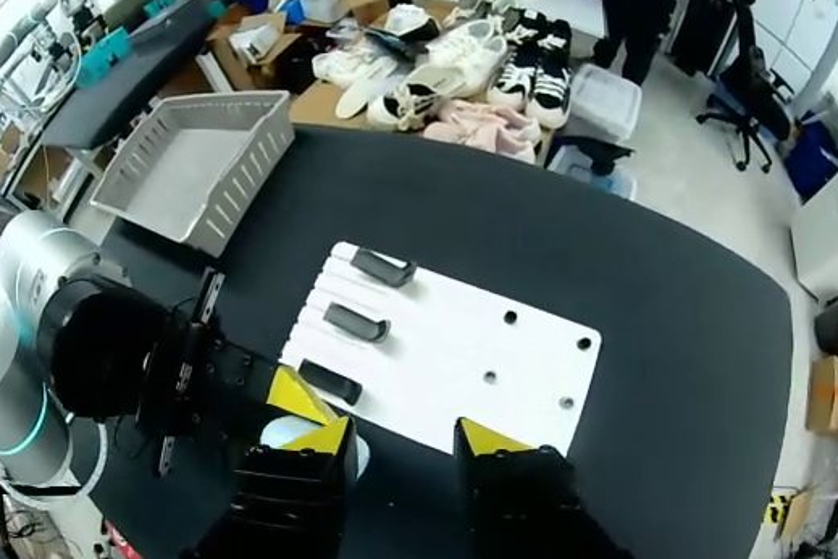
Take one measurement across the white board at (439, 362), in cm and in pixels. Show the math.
Physical size ~ 15.8 cm
Opposite edges: (412, 438), (467, 285)
Size in pixels = sqrt((467 - 412)**2 + (438 - 285)**2) = 163 px
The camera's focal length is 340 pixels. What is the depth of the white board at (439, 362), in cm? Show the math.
Depth = focal length * physical size / size in pixels = 340 * 15.8 / 163 = 33.0 cm
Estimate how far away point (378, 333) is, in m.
0.303
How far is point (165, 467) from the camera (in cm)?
15.4
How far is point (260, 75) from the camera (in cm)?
134.5
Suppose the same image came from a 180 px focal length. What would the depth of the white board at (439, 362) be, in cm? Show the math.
Depth = focal length * physical size / size in pixels = 180 * 15.8 / 163 = 17.4 cm
